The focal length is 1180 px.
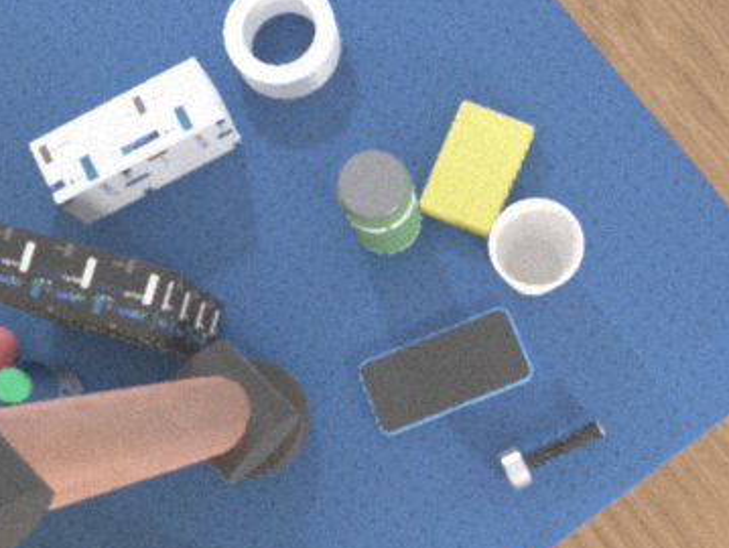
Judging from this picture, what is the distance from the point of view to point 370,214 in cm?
102.6

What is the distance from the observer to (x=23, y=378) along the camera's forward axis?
3.446 ft

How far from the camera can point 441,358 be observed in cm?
113.7

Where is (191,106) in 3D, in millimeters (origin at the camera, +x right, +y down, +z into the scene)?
(-164, -159, 1126)

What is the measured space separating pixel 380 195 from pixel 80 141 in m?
0.310

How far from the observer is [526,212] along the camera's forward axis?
1079 millimetres

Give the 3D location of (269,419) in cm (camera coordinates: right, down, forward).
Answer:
(-8.1, 12.4, 100.2)

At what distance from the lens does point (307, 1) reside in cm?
117.4

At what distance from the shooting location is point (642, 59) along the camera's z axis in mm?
2024

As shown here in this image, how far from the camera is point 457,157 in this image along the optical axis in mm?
1150

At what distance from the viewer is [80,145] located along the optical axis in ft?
3.713

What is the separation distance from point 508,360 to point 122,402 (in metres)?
0.445
